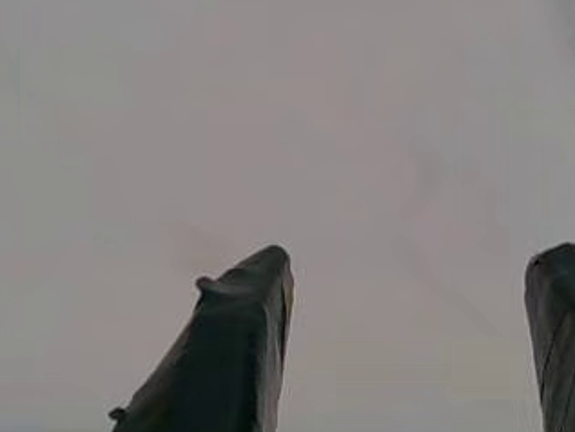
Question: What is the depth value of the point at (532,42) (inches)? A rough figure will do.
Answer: 22

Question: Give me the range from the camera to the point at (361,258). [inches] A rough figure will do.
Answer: 17

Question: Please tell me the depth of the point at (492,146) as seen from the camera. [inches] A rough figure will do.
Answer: 19

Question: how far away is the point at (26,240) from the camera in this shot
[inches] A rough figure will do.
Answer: 17

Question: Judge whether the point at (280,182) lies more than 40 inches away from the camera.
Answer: No

